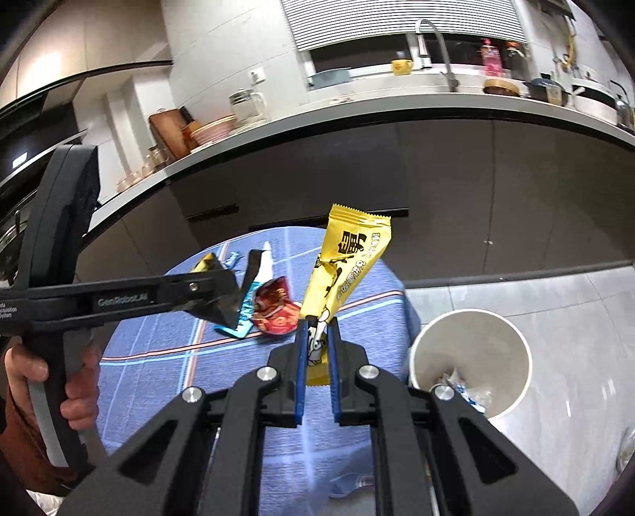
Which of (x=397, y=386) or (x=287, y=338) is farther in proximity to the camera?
(x=287, y=338)

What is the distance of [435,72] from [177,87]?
1639 millimetres

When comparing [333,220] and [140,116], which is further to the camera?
[140,116]

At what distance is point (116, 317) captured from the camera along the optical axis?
82 mm

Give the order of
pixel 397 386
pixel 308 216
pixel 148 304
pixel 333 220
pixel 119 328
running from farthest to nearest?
pixel 308 216, pixel 119 328, pixel 333 220, pixel 148 304, pixel 397 386

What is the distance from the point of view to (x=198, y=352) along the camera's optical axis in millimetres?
294

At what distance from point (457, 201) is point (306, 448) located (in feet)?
2.81

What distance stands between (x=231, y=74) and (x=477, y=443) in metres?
1.67

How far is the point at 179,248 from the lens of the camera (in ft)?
3.46

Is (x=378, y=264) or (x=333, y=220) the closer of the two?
(x=333, y=220)

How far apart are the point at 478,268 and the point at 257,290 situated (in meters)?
0.98

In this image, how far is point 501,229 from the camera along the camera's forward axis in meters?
0.75

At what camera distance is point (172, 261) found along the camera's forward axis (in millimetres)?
1009

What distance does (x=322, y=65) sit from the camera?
1.07 metres

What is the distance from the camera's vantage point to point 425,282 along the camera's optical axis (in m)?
1.00

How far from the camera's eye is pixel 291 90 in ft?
3.63

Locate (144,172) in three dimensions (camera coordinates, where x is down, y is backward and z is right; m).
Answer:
(-0.563, -1.134, -1.064)

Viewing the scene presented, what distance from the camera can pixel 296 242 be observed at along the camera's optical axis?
0.47 m

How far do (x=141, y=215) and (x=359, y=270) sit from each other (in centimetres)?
108.4

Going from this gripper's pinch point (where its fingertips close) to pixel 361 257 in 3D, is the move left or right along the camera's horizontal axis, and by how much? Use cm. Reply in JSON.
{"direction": "right", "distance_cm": 2.3}

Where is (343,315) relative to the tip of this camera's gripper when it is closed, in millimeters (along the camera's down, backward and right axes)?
(25, -160, 30)

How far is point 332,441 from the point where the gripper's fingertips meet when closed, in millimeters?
124

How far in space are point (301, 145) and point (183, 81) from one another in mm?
1240

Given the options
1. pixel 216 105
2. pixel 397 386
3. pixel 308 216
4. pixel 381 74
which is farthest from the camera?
pixel 216 105

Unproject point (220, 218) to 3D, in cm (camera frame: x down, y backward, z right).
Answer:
(-20.9, -104.3, -44.6)

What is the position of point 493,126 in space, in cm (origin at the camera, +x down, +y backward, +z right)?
(-44.4, -54.2, 56.4)

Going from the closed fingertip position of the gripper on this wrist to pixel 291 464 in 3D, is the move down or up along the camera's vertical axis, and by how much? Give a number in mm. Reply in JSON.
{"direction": "down", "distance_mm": 136}
